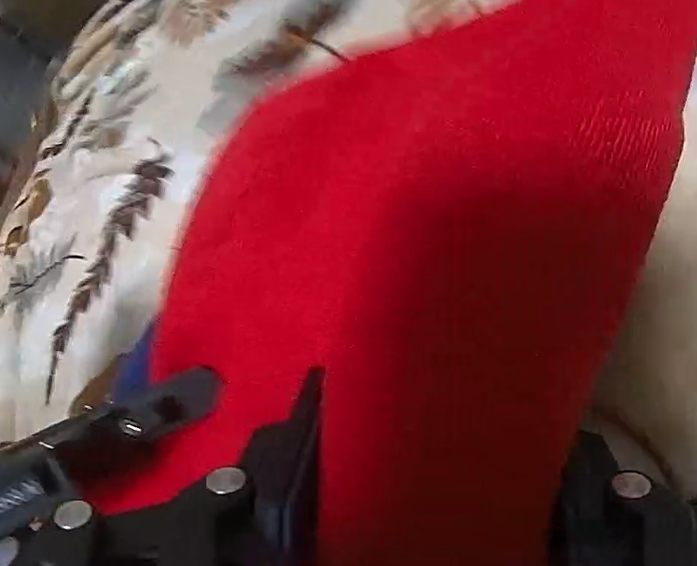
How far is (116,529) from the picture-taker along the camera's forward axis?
7.7cm

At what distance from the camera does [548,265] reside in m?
0.077

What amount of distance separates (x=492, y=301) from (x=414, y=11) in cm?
25.2

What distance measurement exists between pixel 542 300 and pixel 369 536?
0.157 ft

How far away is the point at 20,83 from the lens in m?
1.002

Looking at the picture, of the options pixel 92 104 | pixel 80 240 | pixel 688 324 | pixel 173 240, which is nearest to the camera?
pixel 688 324

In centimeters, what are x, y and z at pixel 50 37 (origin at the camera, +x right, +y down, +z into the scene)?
(-74.1, -56.2, 102.2)

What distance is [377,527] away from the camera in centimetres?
8.0

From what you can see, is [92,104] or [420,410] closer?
[420,410]

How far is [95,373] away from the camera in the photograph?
1.017ft

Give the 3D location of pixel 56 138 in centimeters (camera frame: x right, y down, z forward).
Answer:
(-44.1, -20.1, 67.5)

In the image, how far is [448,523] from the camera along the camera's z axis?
79 mm

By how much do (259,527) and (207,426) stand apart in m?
0.095

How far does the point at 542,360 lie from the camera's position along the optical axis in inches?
3.07

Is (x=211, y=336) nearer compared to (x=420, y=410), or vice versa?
(x=420, y=410)

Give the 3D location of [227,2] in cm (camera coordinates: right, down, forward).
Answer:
(-13.0, -27.6, 46.7)

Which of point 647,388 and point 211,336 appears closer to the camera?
point 647,388

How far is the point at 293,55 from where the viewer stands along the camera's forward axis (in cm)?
32.7

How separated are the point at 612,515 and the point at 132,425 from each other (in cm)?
14.6

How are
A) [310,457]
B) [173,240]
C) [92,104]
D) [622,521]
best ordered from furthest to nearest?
[92,104] → [173,240] → [310,457] → [622,521]

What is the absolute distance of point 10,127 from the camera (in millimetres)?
1006

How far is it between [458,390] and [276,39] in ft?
1.142

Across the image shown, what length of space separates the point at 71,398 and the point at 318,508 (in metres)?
0.302
